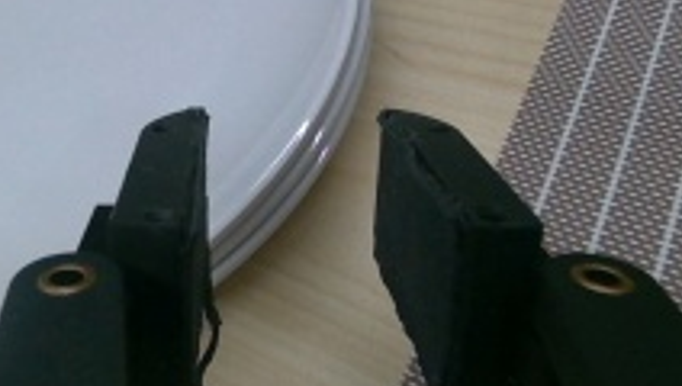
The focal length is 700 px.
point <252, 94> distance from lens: 19.2 cm
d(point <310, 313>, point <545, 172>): 6.5 cm
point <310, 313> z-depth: 16.5 cm
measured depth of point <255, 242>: 15.7 cm
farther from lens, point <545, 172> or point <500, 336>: point <545, 172>
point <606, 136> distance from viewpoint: 17.7 cm
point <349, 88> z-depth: 17.1 cm
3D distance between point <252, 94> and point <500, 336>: 13.0 cm
